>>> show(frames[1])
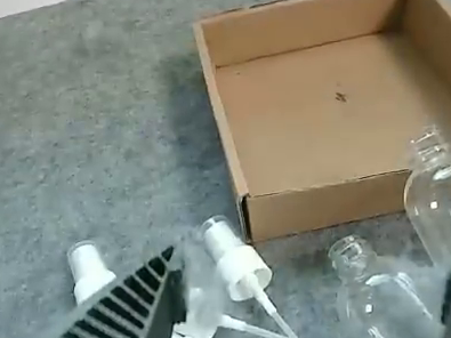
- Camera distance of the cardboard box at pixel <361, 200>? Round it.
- 25 cm
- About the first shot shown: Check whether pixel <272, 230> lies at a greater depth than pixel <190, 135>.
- no
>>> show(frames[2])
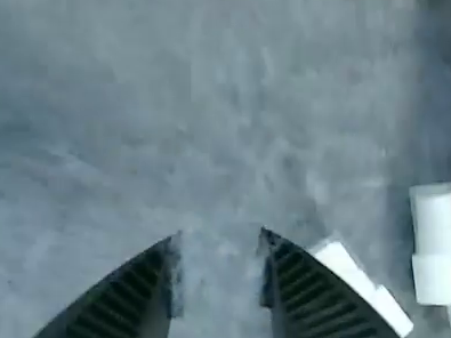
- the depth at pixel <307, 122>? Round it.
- 20 cm
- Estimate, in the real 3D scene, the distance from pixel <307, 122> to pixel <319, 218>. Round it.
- 4 cm
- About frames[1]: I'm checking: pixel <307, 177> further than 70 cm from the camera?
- no
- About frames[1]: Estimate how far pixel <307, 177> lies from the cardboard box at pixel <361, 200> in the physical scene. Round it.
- 4 cm
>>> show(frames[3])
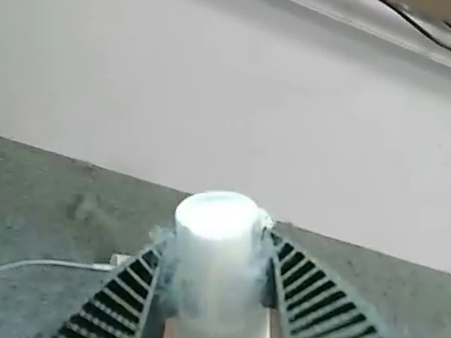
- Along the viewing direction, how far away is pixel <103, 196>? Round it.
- 50 cm
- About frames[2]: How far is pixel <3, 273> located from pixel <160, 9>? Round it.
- 12 cm
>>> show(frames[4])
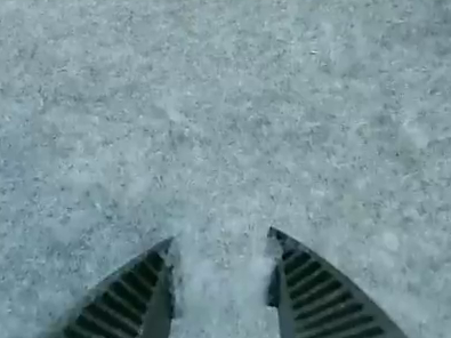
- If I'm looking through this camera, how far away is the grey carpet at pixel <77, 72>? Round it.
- 23 cm
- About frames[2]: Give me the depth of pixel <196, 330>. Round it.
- 19 cm
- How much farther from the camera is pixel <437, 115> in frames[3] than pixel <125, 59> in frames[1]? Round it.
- 13 cm
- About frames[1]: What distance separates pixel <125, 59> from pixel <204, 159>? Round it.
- 12 cm
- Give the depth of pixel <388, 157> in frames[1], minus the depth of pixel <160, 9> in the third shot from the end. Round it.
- 9 cm
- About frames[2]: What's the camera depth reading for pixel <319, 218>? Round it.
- 19 cm
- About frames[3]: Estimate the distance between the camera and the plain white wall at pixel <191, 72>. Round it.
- 48 cm
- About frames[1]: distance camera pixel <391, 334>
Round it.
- 23 cm
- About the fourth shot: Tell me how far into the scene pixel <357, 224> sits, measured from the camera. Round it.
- 19 cm
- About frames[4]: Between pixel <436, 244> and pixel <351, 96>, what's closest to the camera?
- pixel <436, 244>
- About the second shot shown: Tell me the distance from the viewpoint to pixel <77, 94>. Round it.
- 20 cm
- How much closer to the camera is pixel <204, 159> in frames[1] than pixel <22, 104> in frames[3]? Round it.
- 18 cm
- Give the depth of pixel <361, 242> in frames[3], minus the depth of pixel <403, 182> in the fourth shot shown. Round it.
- 41 cm
